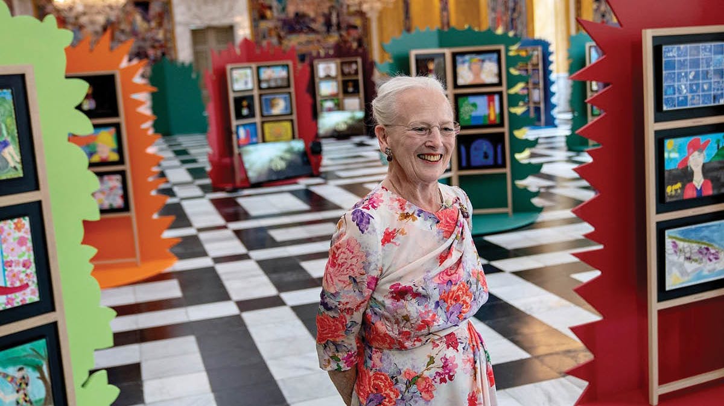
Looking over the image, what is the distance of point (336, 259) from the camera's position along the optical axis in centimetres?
226

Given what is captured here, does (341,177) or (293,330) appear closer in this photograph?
(293,330)

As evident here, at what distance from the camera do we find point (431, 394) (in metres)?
2.32

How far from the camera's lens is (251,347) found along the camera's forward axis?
5.41 metres

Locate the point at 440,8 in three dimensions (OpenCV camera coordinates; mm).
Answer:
(2386, -5905, 24703)

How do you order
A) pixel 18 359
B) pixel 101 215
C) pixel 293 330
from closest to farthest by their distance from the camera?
pixel 18 359
pixel 293 330
pixel 101 215

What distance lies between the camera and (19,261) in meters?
2.69

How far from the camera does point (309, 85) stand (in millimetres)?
19219

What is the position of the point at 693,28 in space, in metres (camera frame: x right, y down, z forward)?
(1.48, -0.78, 3.64)

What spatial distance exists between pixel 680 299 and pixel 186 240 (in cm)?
625

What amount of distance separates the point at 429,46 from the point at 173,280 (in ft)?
12.4

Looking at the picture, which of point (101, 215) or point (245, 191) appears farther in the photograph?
point (245, 191)

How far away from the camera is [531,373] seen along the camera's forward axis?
183 inches

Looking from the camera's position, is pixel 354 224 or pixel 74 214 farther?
pixel 74 214

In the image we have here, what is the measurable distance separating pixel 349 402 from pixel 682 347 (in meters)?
2.25

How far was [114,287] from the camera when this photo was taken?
7.28m

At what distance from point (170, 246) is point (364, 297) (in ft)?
20.7

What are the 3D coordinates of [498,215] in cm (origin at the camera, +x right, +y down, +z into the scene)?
(152, 14, 905)

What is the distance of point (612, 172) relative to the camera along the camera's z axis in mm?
3816

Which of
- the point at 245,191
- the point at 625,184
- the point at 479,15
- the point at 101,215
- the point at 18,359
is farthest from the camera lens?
the point at 479,15

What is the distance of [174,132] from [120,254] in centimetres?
1651

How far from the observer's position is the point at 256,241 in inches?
347

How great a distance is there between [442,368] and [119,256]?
6140 millimetres
